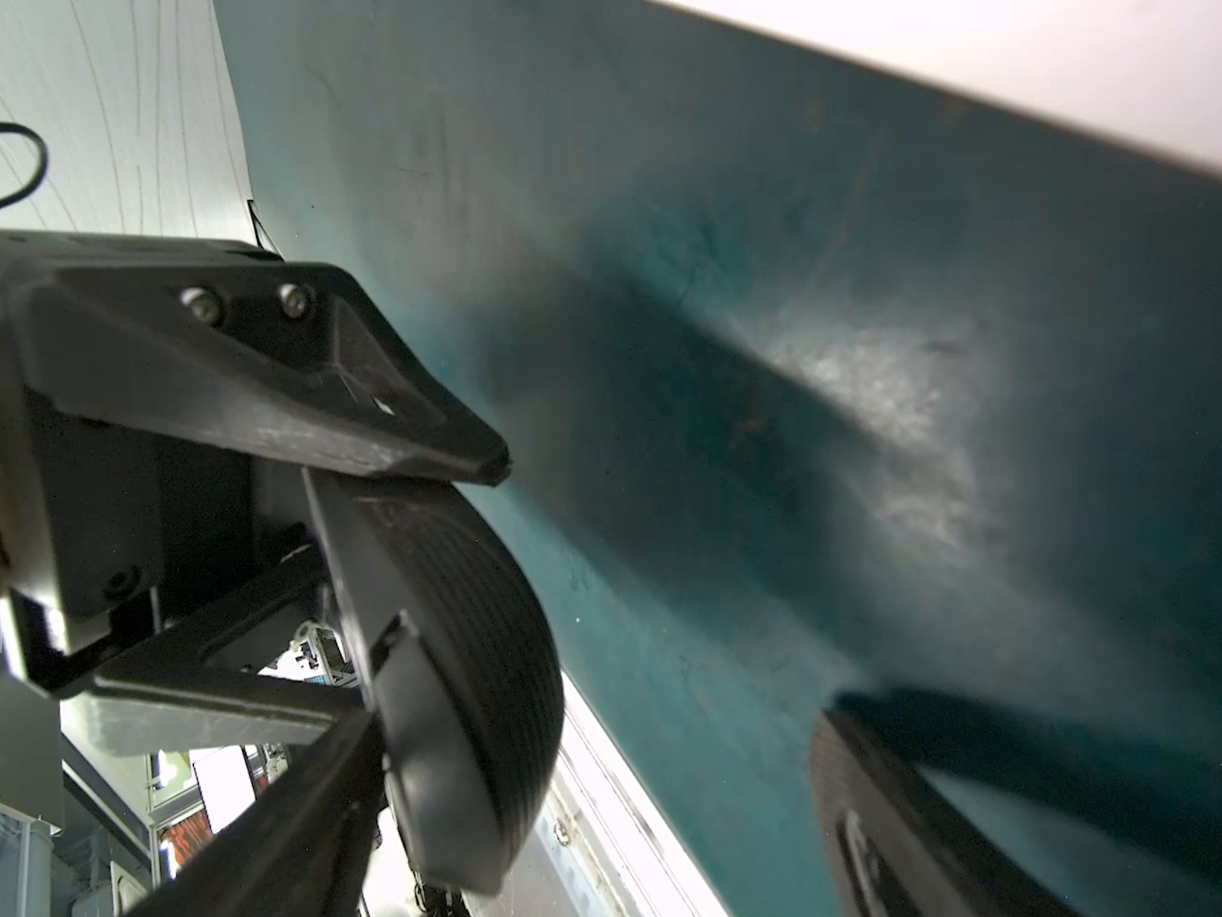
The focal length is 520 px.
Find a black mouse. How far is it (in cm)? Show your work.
Position in the image: (467, 662)
Opposite edges: (363, 691), (551, 637)
Size in pixels = √((551 - 363)² + (691 - 637)²) = 196 px
Physical size ≈ 3.1 cm
Distance = focal length · physical size / size in pixels = 520 · 3.1 / 196 = 8.2 cm
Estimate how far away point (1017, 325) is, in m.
0.061
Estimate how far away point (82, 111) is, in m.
0.412
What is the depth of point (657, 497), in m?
0.119
